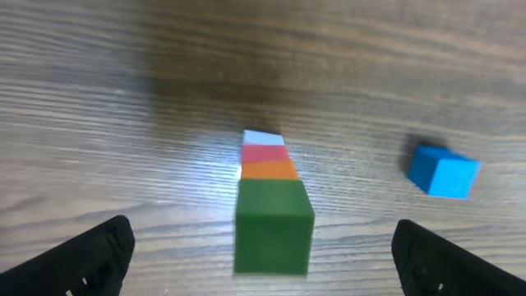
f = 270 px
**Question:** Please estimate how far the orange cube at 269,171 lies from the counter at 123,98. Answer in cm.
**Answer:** I get 11.7 cm.

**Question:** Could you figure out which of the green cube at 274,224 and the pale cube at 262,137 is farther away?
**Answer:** Looks like the pale cube.

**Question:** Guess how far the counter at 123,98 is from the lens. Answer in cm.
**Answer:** Roughly 17.5 cm.

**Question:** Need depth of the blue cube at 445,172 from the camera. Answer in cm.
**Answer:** Close to 16.8 cm.

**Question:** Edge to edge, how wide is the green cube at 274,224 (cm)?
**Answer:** Maybe 2.4 cm.

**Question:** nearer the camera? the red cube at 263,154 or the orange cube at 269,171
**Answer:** That's the orange cube.

